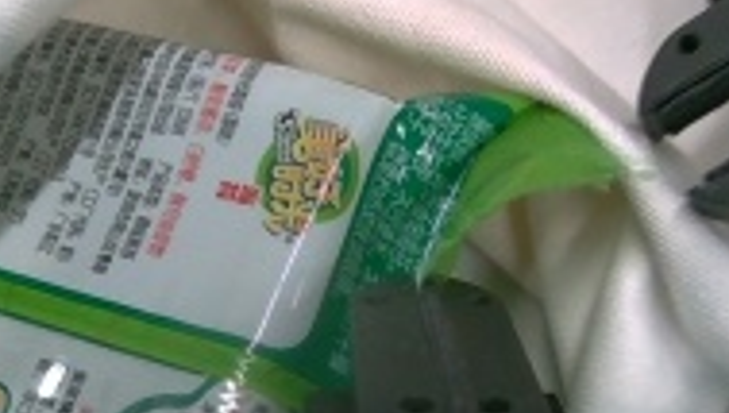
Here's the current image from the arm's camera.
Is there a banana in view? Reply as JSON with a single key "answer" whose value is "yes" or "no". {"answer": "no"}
What depth would a depth sensor at the camera report for the point at (356, 218) (centimetres)? Reply in plain English. The depth is 13.4 centimetres.
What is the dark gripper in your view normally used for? It is used for grasping and holding objects.
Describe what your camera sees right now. A shiny green and white packet printed with Asian-script text and a round logo lies against folds of pale cloth. Dark gripper parts show at the bottom and the right edge of the view. The picture is somewhat blurry.
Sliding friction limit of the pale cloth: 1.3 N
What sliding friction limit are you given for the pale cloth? 1.3 N
How far are the packet at (102, 333) and the point at (503, 221) from each other (centimetres)? Reply in plain English. Around 6.7 centimetres, point to point.
What's the depth of the packet at (102, 333) in this frame (centimetres)? Reply in plain English. Roughly 12.4 centimetres.
